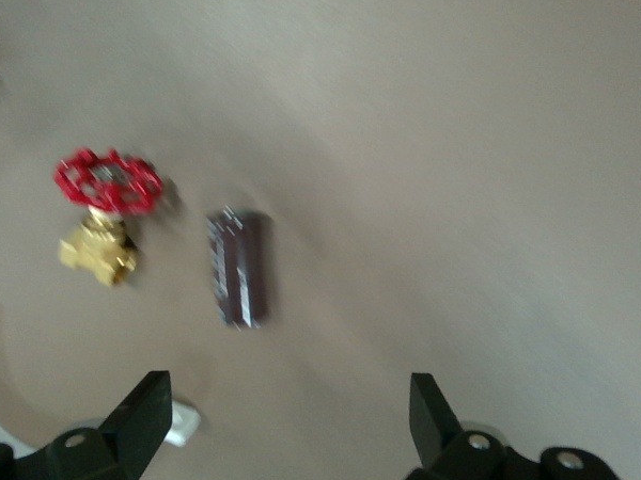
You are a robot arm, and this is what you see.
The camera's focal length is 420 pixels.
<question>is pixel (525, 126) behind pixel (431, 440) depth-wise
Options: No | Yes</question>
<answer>Yes</answer>
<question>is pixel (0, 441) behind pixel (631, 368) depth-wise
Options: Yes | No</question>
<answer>Yes</answer>
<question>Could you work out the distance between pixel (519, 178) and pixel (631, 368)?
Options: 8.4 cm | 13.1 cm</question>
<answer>13.1 cm</answer>
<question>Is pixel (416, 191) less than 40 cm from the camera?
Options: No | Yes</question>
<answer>Yes</answer>
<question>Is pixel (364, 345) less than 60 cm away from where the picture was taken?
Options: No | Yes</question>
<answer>Yes</answer>
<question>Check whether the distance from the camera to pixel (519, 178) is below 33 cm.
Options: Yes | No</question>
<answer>Yes</answer>
